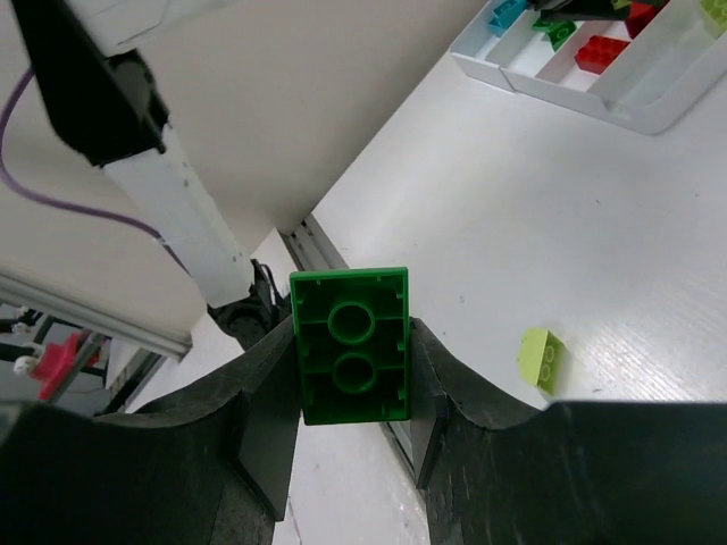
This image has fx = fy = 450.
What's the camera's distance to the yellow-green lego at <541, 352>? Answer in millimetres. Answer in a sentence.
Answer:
The camera sees the yellow-green lego at <541, 352> at a depth of 353 millimetres.
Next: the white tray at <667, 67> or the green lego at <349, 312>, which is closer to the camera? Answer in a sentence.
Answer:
Comparing how far the white tray at <667, 67> and the green lego at <349, 312> are from the camera, the nearer is the green lego.
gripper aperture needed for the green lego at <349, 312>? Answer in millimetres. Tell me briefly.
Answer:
The green lego at <349, 312> is approximately 30 millimetres in width.
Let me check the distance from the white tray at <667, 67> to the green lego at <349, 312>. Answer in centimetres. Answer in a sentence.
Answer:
Taking depth into account, the white tray at <667, 67> and the green lego at <349, 312> are 47.3 centimetres apart.
